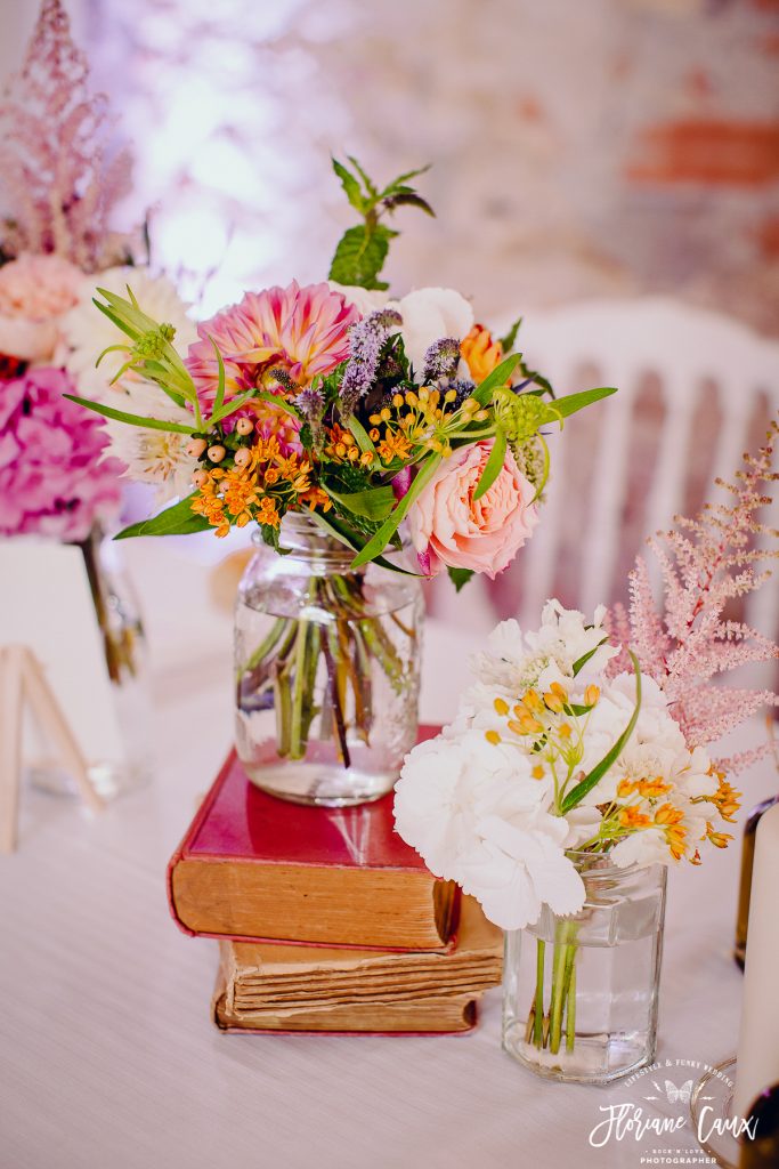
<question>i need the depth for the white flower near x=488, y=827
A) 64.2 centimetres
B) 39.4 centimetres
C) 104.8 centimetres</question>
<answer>A</answer>
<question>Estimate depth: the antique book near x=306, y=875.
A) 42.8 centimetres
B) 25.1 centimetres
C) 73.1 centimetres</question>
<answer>C</answer>
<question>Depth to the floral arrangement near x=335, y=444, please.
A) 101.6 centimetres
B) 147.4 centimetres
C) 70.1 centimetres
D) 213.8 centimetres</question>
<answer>C</answer>
